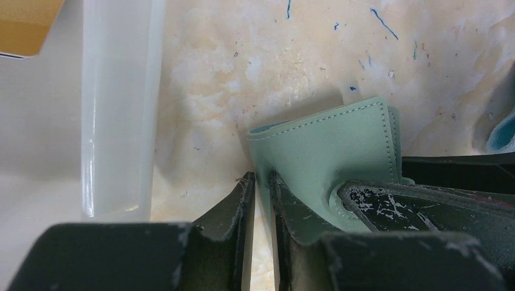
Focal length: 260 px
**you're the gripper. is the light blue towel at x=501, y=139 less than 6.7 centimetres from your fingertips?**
no

